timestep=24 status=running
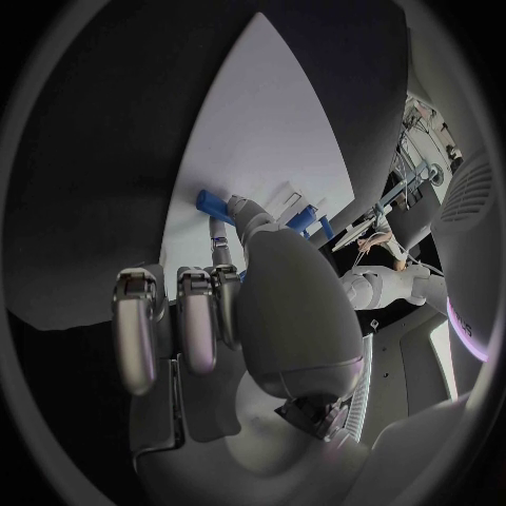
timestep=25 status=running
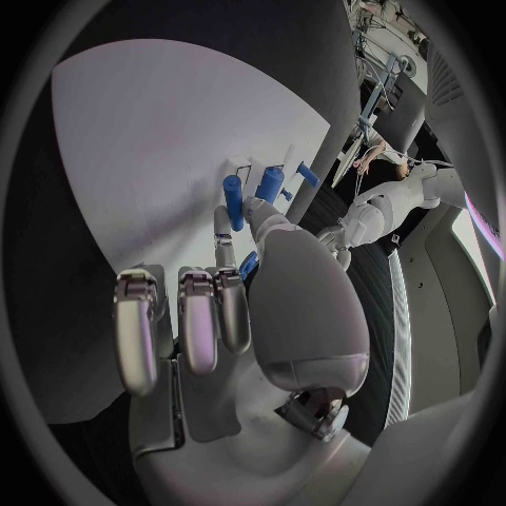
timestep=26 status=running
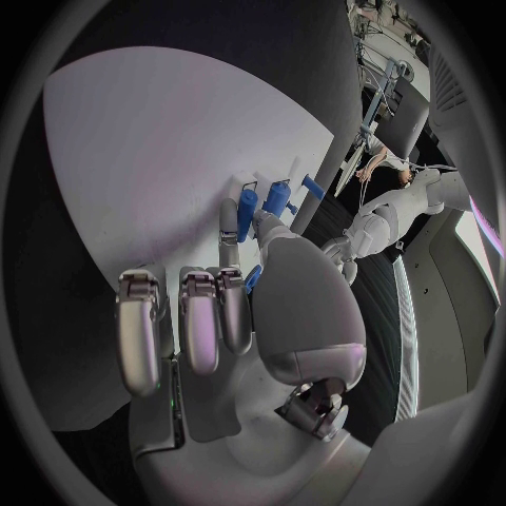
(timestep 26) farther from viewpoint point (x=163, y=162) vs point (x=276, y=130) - Point (x=276, y=130).
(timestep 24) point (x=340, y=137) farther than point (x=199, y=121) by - 5.4 cm.
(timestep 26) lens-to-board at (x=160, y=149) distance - 6.0 cm.
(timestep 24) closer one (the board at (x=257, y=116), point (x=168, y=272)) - The board at (x=257, y=116).
